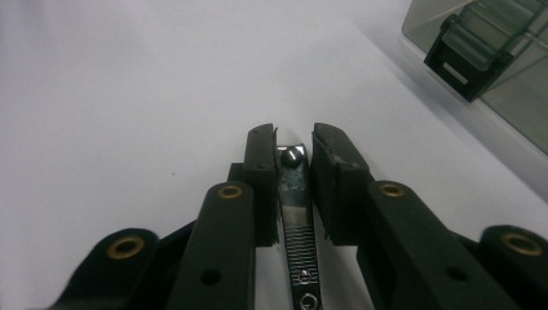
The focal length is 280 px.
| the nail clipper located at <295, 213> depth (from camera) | 85 millimeters. |
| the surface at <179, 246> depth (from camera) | 66 millimeters. |
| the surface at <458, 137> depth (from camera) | 113 millimeters. |
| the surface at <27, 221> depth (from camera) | 107 millimeters. |
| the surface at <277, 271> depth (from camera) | 93 millimeters. |
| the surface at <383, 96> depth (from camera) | 124 millimeters. |
